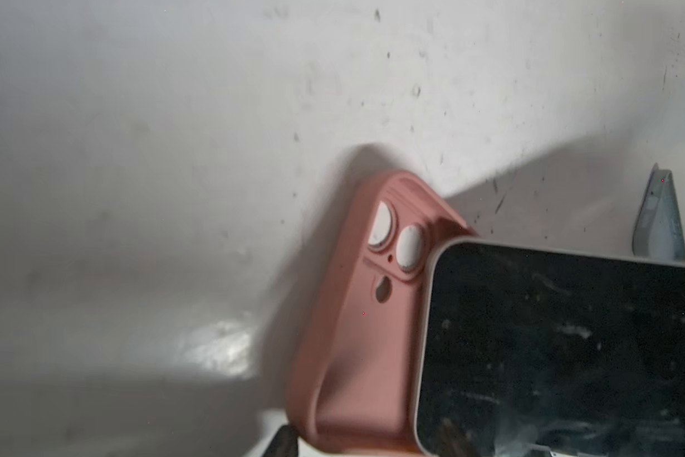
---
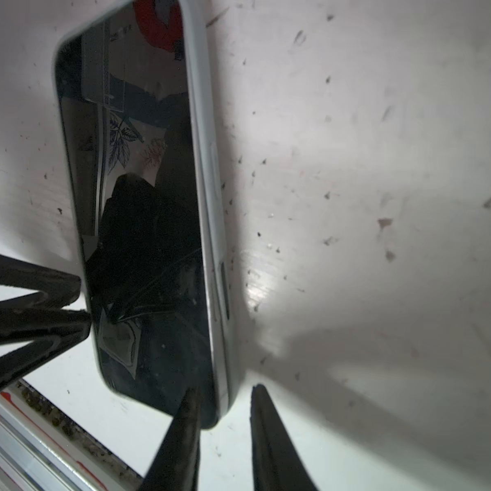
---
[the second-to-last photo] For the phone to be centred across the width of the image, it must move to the left.
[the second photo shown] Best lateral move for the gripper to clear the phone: right.
